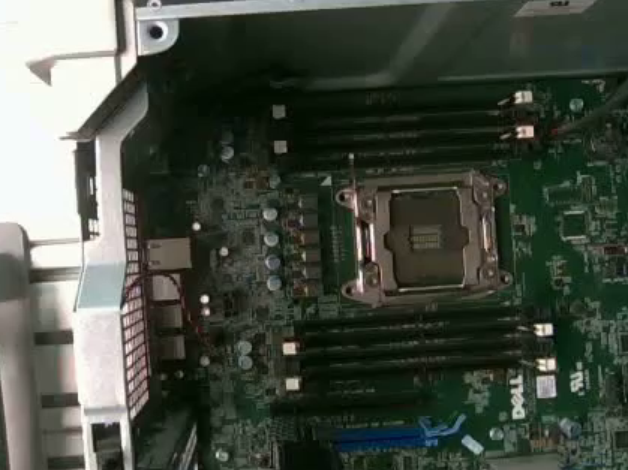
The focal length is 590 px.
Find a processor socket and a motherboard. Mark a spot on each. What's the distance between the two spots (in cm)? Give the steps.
Processor socket: pixel (424, 235), depth ≈ 35.3 cm
Motherboard: pixel (408, 277), depth ≈ 35.2 cm
Offset across the image ≈ 2.7 cm
Depth offset = 35.3 - 35.2 = 0.1 cm
Distance = √(offset across the image² + depth offset²) = √(2.7² + 0.1²) = 2.7 cm
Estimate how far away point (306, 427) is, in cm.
35.2
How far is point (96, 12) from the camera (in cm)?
20.4
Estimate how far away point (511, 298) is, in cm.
35.5
